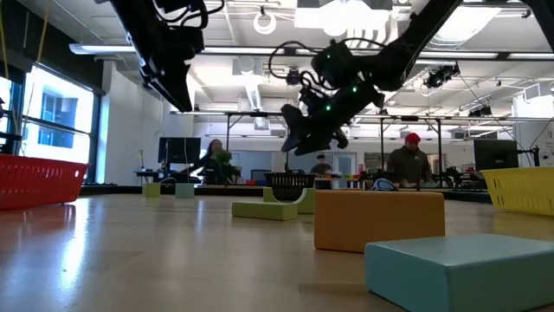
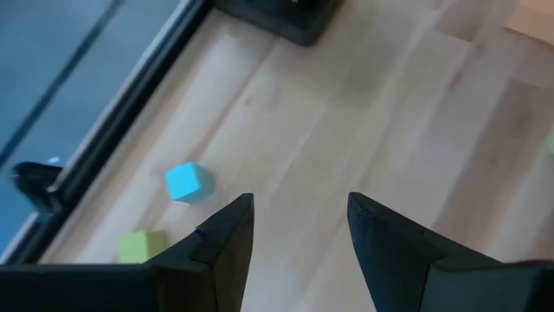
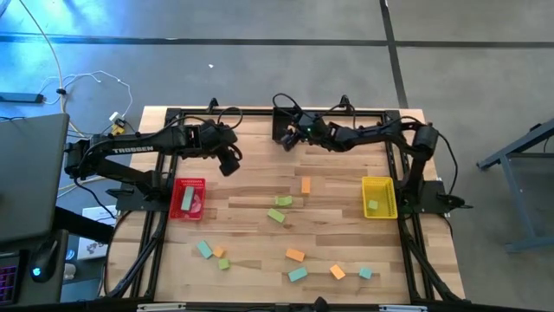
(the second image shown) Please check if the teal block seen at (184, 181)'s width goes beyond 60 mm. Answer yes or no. No.
